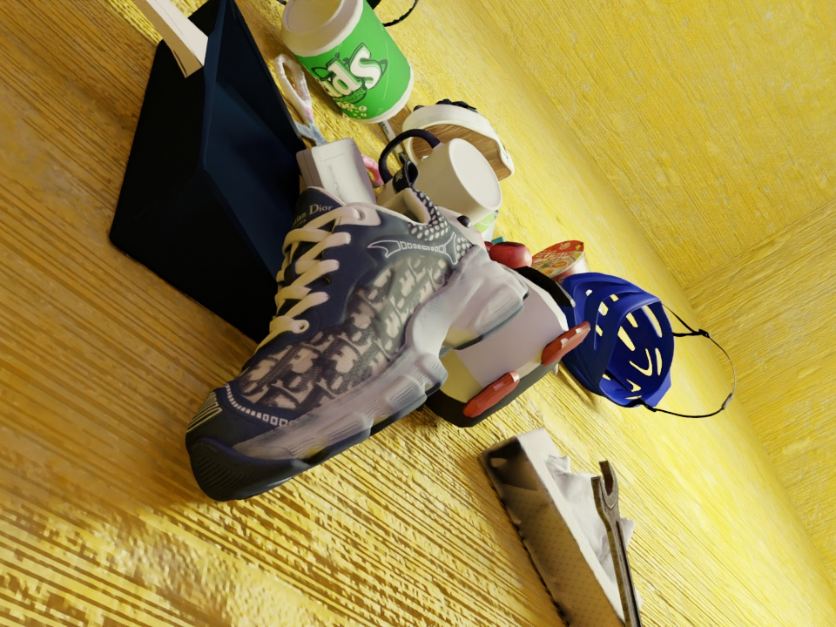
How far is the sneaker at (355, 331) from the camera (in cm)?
44.9
